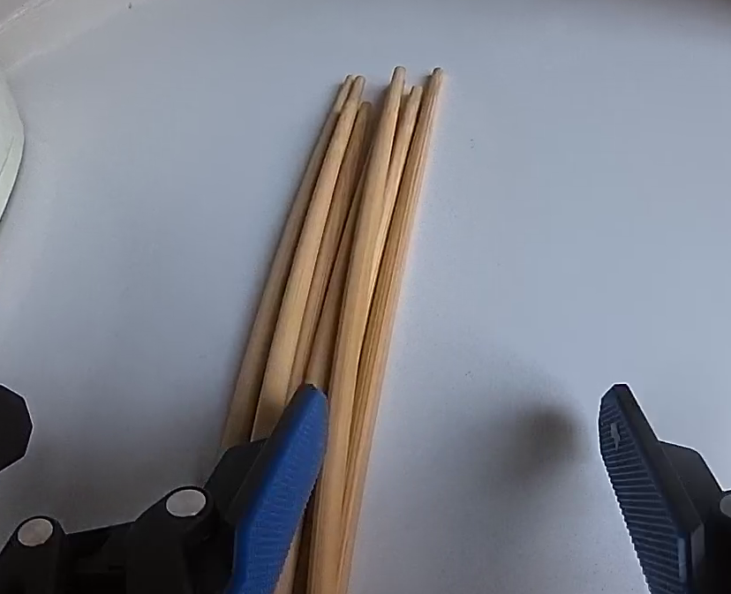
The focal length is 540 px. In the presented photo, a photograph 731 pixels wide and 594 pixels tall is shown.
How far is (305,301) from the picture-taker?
15.9cm

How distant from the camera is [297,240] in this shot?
6.91 inches

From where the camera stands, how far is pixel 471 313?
0.149 metres

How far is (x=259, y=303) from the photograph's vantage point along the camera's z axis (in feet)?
0.561

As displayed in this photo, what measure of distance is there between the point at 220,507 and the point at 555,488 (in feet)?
0.257

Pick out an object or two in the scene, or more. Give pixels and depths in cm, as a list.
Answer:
- glossy white counter (726, 201): 14.2 cm

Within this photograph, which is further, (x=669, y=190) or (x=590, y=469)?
(x=669, y=190)

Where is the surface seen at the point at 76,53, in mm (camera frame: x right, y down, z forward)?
(-230, -178, 344)

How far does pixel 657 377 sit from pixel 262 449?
0.098 m

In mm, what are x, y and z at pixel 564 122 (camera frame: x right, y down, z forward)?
(69, -62, 175)

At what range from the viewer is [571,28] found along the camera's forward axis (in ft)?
0.662

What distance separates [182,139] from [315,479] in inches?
6.87

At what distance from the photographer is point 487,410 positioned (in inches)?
5.27

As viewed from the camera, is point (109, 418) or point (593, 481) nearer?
point (593, 481)

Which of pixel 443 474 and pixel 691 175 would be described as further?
pixel 691 175

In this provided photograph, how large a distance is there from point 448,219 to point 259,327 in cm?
6.7

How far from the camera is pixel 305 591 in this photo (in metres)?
0.120

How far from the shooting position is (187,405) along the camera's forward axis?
0.160 metres
